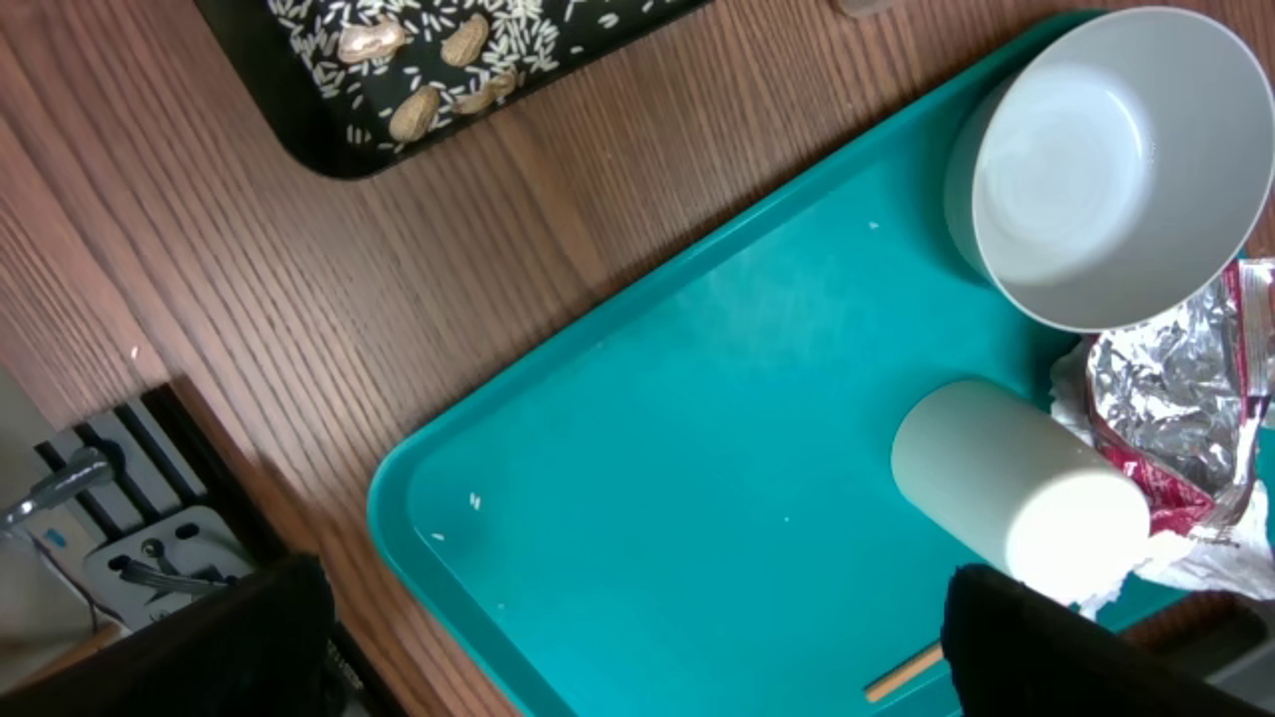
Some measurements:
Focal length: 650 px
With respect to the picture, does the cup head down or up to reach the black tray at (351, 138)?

Up

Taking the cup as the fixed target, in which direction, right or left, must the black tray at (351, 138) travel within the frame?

Right

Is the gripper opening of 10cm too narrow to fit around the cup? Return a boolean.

False

